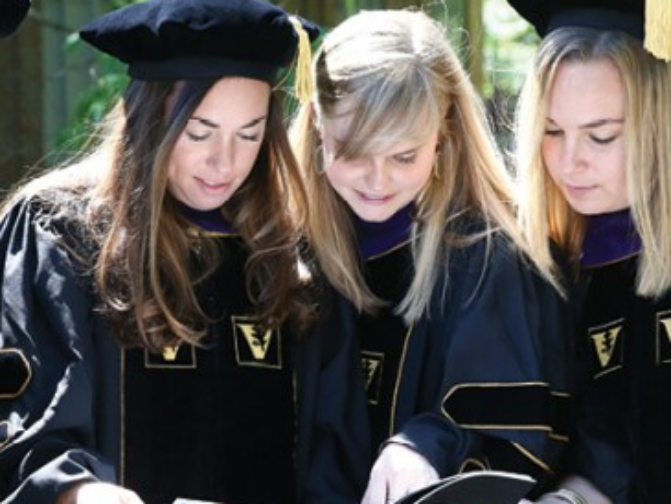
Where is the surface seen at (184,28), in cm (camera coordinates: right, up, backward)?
(-28, 42, -313)

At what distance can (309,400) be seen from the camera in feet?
11.0

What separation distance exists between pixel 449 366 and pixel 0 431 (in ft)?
2.85

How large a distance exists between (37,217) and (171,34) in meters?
0.45

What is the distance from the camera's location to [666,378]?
317 cm

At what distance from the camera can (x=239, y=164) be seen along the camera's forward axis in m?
3.24

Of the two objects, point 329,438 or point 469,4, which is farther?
point 469,4

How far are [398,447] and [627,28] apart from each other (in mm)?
909

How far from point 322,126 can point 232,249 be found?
32 centimetres

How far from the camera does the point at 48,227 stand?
322 cm

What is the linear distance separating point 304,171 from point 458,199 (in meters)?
0.33

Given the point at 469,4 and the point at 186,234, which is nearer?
the point at 186,234

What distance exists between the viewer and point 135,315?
3.14 metres

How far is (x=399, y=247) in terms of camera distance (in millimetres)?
3437

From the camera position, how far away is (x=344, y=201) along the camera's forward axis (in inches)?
137

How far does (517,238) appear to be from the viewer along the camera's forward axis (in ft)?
11.0

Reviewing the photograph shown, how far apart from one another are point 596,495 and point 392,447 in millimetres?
440

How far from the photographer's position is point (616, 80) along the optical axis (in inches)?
124

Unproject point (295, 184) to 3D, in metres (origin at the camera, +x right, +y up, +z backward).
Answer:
(-0.08, 0.14, -3.36)

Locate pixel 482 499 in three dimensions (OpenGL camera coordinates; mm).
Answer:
(256, -430, -2894)

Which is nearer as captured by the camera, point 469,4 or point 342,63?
point 342,63
